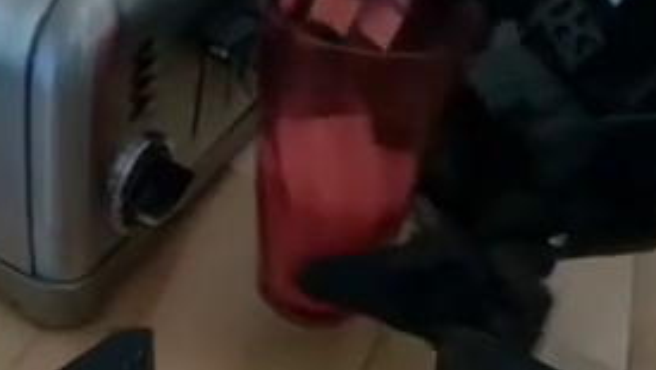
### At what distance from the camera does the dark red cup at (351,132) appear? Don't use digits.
thirteen inches

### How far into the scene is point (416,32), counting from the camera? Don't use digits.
fourteen inches

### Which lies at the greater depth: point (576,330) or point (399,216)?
point (576,330)

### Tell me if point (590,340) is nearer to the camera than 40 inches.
yes

